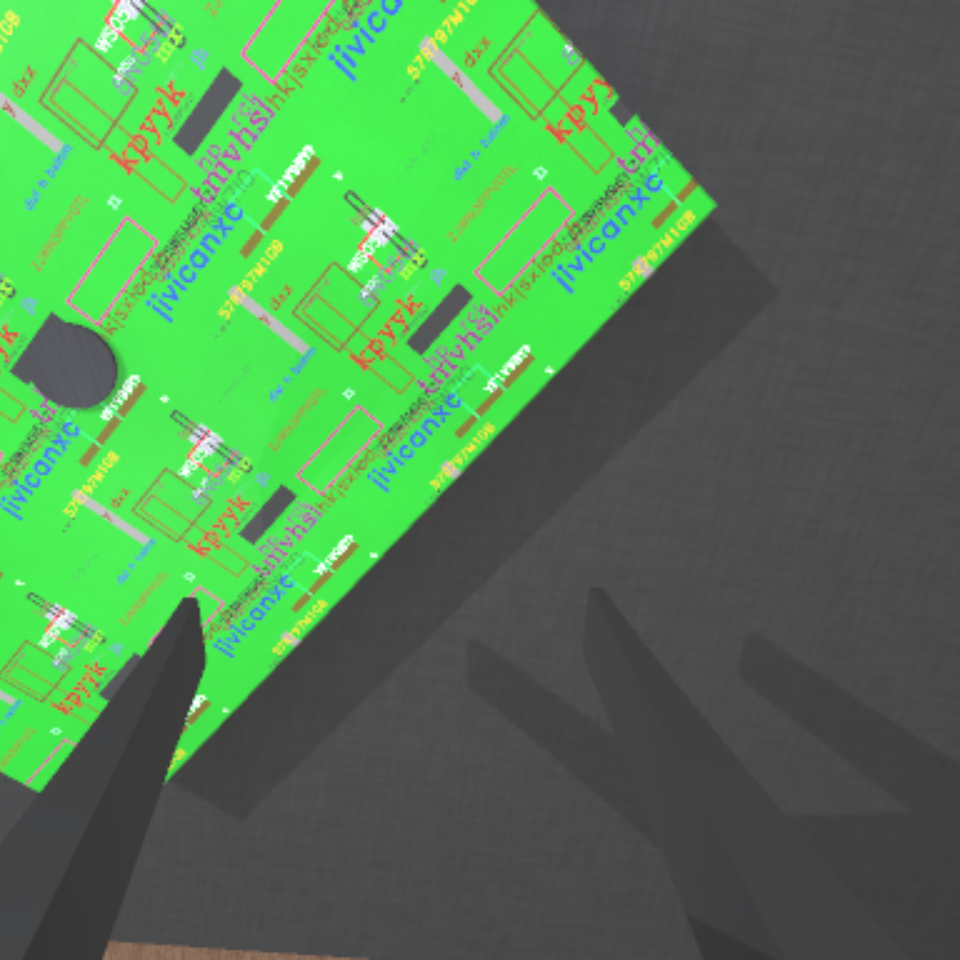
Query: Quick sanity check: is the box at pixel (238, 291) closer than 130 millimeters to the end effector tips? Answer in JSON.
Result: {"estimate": true}
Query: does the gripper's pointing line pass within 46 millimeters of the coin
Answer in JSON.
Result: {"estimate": false}
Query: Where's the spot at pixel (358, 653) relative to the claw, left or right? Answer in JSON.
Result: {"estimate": "left"}
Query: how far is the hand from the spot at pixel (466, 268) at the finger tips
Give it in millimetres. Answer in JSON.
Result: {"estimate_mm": 82}
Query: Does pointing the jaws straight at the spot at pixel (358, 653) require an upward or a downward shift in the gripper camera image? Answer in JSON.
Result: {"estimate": "down"}
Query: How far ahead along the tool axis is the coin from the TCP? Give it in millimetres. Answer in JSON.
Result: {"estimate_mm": 32}
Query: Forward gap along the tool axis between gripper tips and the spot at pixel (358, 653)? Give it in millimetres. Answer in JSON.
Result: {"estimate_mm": 68}
